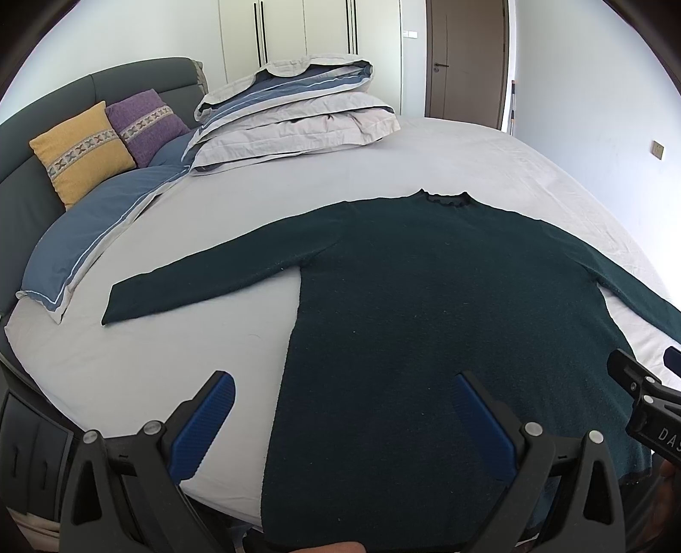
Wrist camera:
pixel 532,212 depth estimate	518 mm
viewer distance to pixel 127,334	328 mm
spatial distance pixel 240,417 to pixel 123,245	657 mm
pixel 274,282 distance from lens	388 mm
